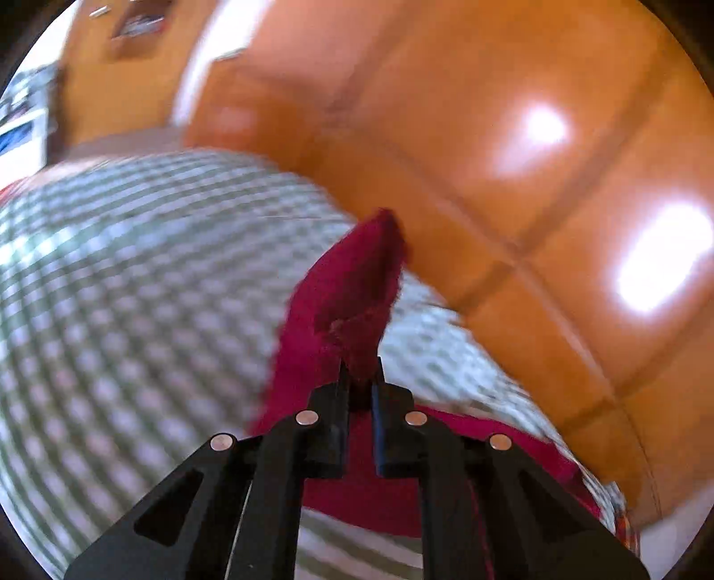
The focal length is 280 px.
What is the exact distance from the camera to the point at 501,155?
324 mm

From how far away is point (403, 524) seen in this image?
6.69 inches

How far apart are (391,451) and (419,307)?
0.315 meters

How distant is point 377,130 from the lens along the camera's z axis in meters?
0.392

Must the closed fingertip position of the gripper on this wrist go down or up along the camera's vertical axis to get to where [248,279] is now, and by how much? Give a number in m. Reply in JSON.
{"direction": "up", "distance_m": 0.055}

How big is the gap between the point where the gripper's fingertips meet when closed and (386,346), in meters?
0.175

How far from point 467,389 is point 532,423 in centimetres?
16.2

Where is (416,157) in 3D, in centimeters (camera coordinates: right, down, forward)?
(9.5, -22.6, 38.7)

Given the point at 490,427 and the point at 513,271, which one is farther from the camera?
the point at 513,271

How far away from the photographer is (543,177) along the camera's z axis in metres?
0.307

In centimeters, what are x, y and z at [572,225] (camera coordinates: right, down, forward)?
(33.1, -11.3, 31.1)

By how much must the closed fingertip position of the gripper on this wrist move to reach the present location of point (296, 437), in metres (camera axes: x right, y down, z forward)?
(-0.016, 0.003, -0.063)

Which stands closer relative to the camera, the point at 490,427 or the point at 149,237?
the point at 149,237

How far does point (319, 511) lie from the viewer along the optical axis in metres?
0.156

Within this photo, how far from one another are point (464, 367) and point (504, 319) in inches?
6.03

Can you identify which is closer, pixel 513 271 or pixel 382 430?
pixel 382 430

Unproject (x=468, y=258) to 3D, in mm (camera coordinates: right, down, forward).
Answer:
(184, -67, 421)

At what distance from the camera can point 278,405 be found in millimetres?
194

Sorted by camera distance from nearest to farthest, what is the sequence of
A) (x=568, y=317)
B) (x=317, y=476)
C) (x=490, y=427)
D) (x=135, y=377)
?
1. (x=317, y=476)
2. (x=135, y=377)
3. (x=490, y=427)
4. (x=568, y=317)

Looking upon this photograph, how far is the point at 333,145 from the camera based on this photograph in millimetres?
435

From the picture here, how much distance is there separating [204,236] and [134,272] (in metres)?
0.089

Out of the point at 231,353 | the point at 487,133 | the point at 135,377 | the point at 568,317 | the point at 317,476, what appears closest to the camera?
the point at 317,476

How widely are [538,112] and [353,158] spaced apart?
321mm

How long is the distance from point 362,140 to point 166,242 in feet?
1.139

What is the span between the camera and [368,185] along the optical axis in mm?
443

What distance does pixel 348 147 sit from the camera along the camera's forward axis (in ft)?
1.400

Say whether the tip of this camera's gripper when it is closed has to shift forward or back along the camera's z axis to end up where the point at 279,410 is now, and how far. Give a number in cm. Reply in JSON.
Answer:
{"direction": "forward", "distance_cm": 6.0}
